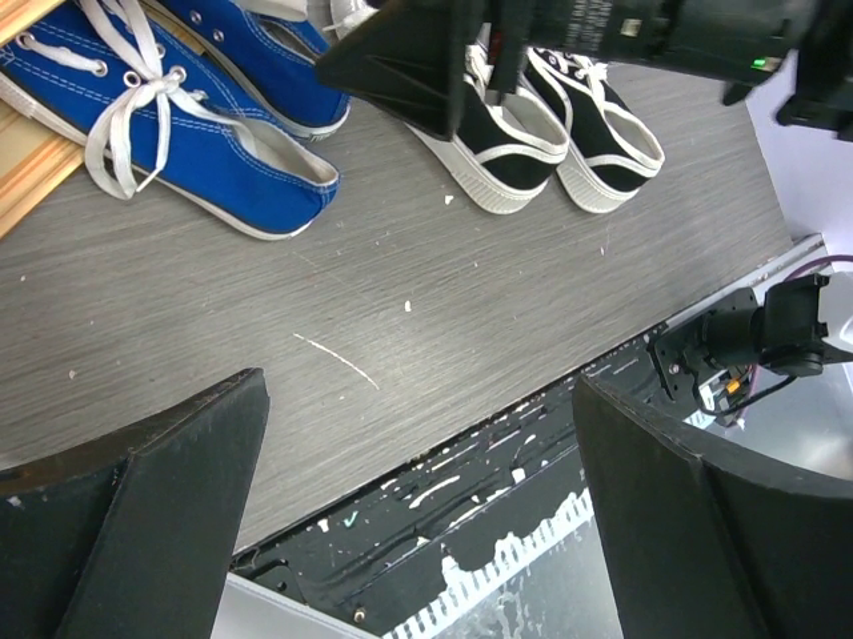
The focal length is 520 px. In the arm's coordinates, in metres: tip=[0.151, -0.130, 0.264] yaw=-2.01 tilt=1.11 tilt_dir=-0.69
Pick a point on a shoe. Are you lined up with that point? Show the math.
Shoe: pixel (181, 125)
Spot straight below the gripper: (261, 396)
Gap right in the picture ≈ -0.068 m
Gap up in the picture ≈ 0.161 m
Picture right, in the arm's axes = (cos(yaw), sin(yaw)) = (cos(-2.01), sin(-2.01)) = (-0.425, -0.905)
Picture up, in the arm's axes = (-sin(yaw), cos(yaw)) = (0.905, -0.425)
Move = gap right × picture right + gap up × picture up = -0.068 × (-0.425, -0.905) + 0.161 × (0.905, -0.425) = (0.175, -0.007) m
New position = tip + move = (0.151, -0.130) + (0.175, -0.007) = (0.326, -0.137) m
Distance to move = √(0.175² + (-0.007)²) = 0.175 m
Lined up (within 0.02 m)? 0.175 ≥ 0.02, so no
